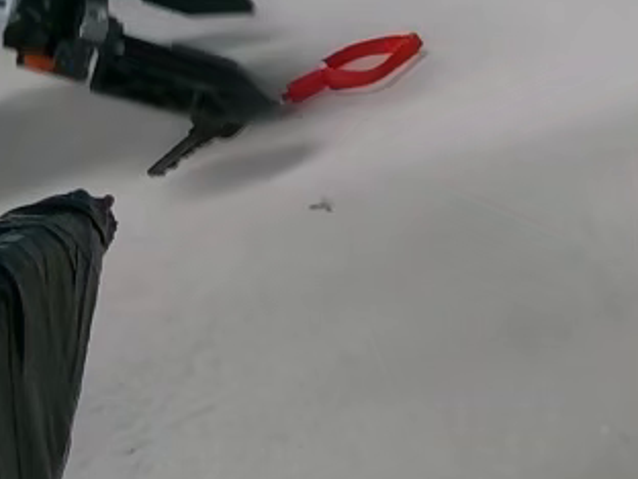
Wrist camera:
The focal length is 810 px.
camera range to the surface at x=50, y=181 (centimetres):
32.3
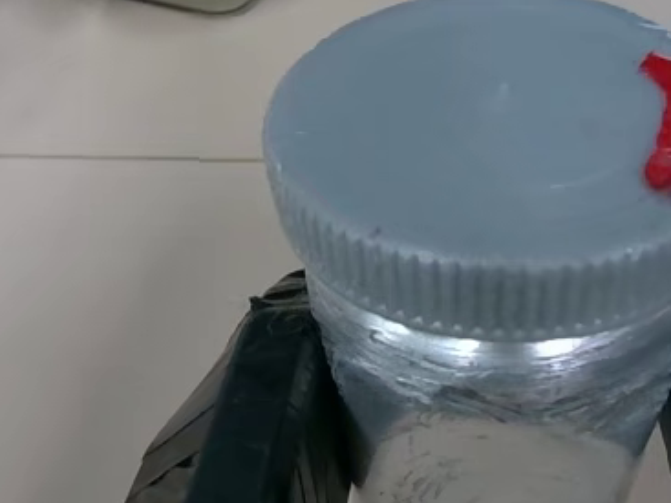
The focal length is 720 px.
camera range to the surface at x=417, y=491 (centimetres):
7.2
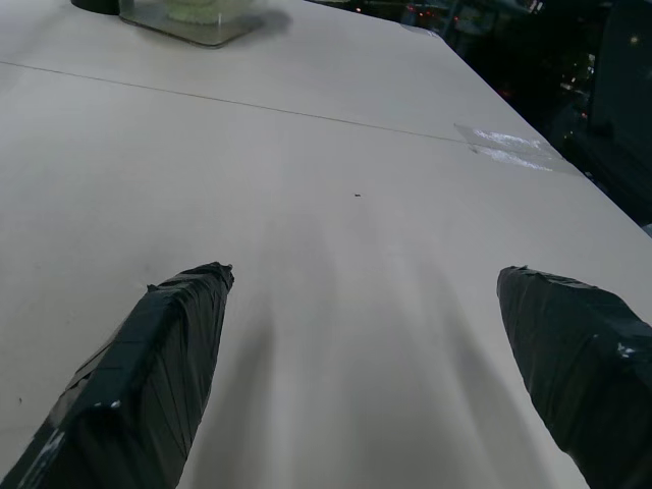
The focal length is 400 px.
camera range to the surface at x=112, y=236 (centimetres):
16.3
